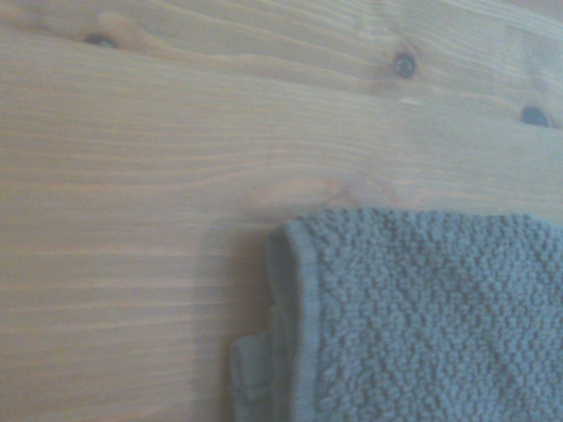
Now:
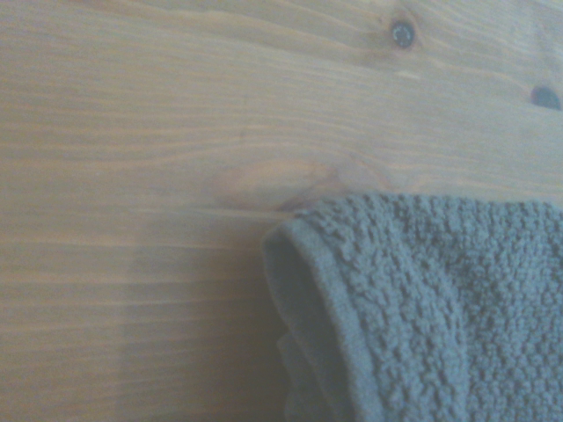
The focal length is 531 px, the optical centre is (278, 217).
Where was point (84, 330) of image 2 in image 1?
[143, 325]
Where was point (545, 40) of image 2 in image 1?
[534, 64]
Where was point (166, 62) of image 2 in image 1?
[204, 98]
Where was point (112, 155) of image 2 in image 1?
[162, 178]
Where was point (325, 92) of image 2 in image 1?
[338, 119]
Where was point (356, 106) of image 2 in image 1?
[364, 130]
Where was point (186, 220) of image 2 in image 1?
[223, 232]
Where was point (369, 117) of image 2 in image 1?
[375, 139]
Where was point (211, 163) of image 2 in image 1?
[242, 184]
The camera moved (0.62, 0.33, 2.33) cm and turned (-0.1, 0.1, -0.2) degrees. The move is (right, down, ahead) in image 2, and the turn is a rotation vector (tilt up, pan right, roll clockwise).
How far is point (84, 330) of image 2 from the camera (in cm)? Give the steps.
Same point in image 1: (143, 325)
Lens distortion: small
With the camera's turn undone = (143, 325) rotated by (0.1, -0.1, 0.2) degrees = (142, 324)
Parallax in x = 142 - 84 = 58 px
Pixels from centre = 142 - 278 = -136 px
Depth = (focal length * move right - pixels from centre * move ahead) / parallax = (531 * 0.62 - (-136) * 2.33) / 58 = (329.22 - (-316.88)) / 58 = 646.1 / 58 = 11.1 cm
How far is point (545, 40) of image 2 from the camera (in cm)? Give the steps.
Same point in image 1: (534, 64)
Lens distortion: small
With the camera's turn undone = (534, 64) rotated by (0.1, -0.1, 0.2) degrees = (534, 64)
Parallax in y = 64 - 40 = 24 px
Pixels from centre = 64 - 217 = -153 px
Depth = (focal length * move down - pixels from centre * move ahead) / parallax = (531 * 0.33 - (-153) * 2.33) / 24 = (175.23 - (-356.49)) / 24 = 531.72 / 24 = 22.2 cm
